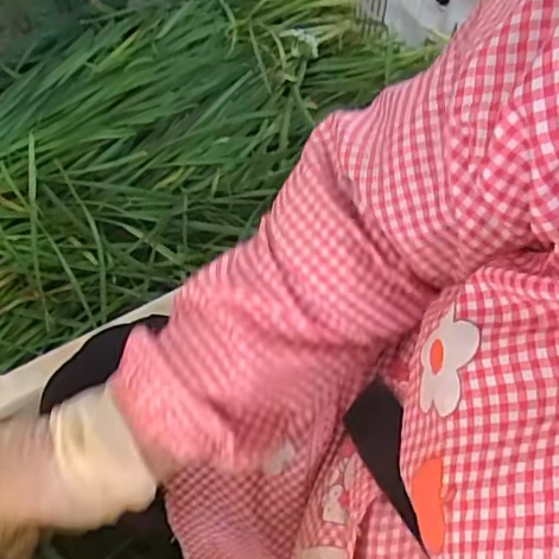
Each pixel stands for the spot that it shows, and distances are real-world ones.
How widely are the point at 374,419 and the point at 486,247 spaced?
0.110 meters

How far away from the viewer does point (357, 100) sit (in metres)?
0.717

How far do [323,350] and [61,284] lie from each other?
38.5cm

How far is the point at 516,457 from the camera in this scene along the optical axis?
0.213m

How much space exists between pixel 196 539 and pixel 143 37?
0.568m

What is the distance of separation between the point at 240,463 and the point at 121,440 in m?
0.065

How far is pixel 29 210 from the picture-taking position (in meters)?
0.657

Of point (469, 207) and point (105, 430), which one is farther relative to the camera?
point (105, 430)

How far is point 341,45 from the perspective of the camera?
2.570 feet

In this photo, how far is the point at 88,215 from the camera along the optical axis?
658 mm

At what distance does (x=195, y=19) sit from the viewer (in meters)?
0.770

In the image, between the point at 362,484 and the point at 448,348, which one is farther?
the point at 362,484

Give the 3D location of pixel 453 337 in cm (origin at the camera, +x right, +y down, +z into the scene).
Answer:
(6.4, 2.1, 25.4)

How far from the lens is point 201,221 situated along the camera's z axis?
66.6cm

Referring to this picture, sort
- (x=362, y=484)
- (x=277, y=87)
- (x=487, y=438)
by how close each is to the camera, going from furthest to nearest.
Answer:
(x=277, y=87) > (x=362, y=484) > (x=487, y=438)

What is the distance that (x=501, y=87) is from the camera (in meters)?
0.234

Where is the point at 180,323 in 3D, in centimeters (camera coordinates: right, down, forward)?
(-5.2, 2.3, 35.0)

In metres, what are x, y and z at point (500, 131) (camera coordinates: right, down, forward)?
(0.070, -0.047, 0.218)

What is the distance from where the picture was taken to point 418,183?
0.295 m

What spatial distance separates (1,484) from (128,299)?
0.349 m

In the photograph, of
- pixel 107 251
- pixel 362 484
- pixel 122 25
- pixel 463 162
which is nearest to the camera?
pixel 463 162

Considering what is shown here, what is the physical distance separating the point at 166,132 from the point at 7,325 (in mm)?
254
